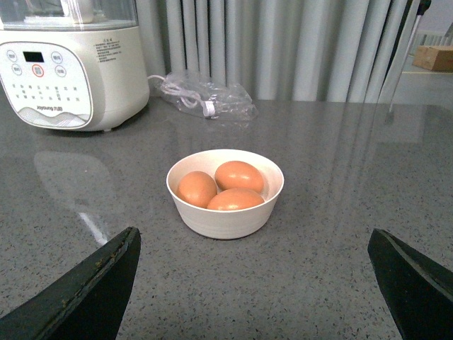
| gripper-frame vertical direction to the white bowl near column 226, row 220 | down |
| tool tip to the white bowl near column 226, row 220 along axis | 12 cm |
